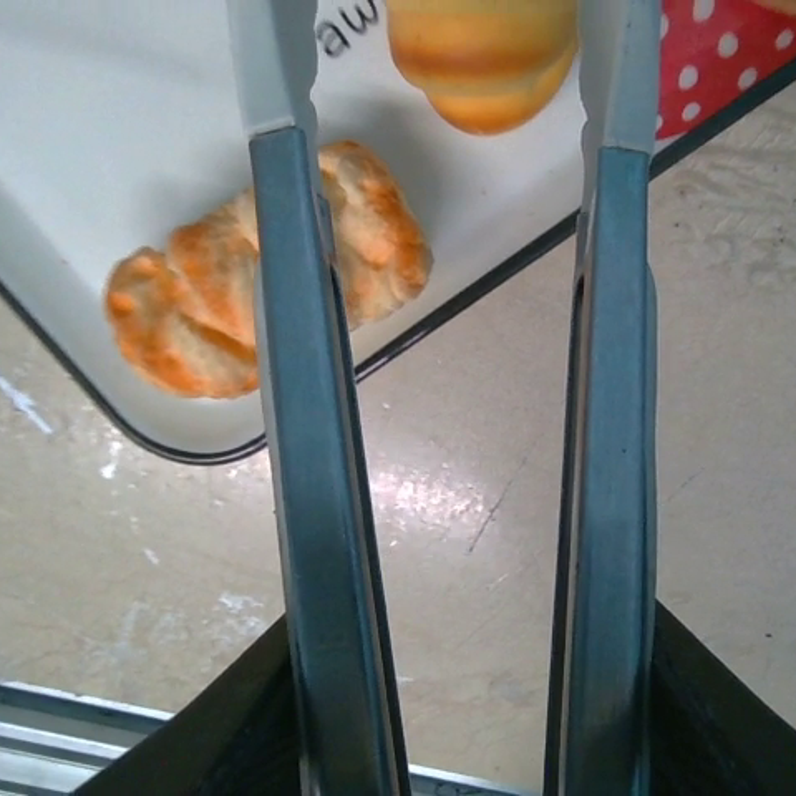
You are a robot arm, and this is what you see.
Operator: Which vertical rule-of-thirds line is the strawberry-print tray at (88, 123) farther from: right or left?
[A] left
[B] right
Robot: B
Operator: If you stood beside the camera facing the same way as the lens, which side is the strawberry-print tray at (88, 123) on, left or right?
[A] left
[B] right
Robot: A
